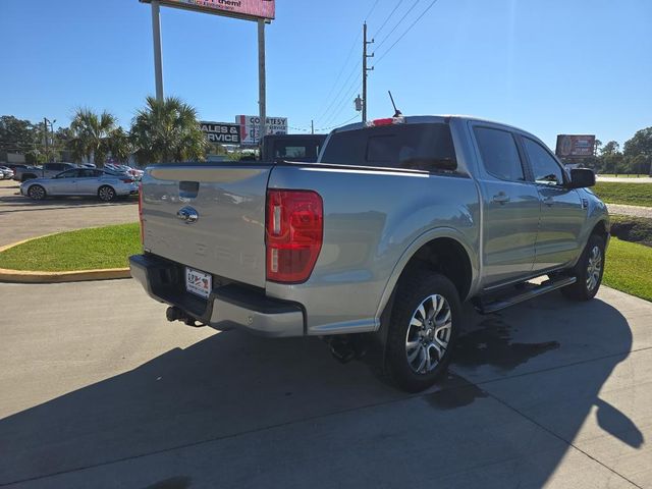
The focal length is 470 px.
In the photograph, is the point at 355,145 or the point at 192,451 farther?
the point at 355,145

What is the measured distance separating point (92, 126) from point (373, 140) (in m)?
25.3

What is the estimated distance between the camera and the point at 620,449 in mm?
2768

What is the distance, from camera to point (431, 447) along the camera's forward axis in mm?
2746

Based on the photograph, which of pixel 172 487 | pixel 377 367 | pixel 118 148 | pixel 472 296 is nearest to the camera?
pixel 172 487

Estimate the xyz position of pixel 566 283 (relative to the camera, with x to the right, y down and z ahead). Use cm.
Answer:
(266, 43, 516)

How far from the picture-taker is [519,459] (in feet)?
8.66

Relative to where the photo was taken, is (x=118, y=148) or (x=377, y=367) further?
(x=118, y=148)

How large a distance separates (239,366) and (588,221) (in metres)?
4.31

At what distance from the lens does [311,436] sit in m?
2.84

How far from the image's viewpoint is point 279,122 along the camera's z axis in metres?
53.1

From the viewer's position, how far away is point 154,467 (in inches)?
99.6

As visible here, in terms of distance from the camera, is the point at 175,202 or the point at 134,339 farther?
the point at 134,339

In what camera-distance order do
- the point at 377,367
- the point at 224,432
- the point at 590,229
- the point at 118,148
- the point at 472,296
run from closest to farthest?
the point at 224,432 < the point at 377,367 < the point at 472,296 < the point at 590,229 < the point at 118,148

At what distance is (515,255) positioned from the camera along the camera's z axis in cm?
428

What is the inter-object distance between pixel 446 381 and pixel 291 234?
1.90 meters

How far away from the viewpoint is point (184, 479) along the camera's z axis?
244 centimetres

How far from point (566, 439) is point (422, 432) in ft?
2.87

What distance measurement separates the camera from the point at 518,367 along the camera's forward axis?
3.89 metres

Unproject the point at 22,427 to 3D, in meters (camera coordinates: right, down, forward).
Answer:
(-1.87, 1.13, 2.89)

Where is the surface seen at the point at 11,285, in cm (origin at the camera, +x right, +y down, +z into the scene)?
(-400, 53, 596)

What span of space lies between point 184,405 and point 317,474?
3.78 ft

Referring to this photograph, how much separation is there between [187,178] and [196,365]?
157 cm
